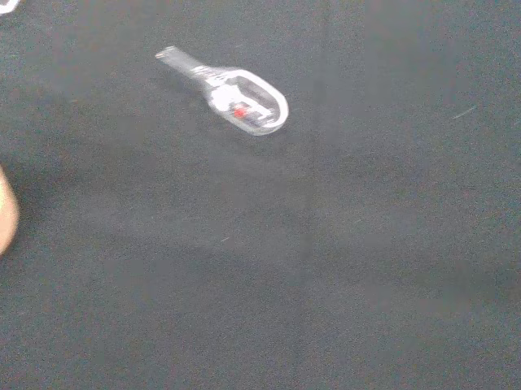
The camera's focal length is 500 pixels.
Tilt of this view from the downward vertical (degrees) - 33°
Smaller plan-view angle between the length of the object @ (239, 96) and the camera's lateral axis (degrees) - 30°
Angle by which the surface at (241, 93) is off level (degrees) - 16°
